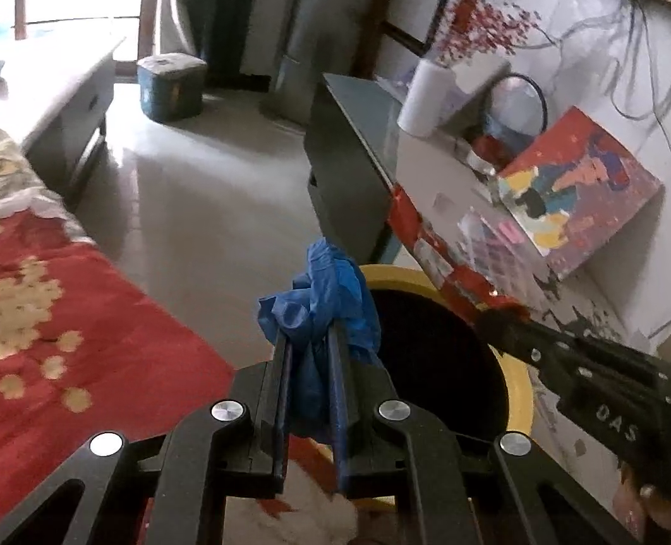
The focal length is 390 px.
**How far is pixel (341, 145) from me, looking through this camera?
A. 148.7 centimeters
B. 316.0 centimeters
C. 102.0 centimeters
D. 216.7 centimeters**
C

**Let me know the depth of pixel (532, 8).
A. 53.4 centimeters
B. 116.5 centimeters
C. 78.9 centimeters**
C

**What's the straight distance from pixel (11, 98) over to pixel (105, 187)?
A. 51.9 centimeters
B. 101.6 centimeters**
A

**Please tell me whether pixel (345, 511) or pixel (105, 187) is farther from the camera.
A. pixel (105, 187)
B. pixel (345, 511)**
A

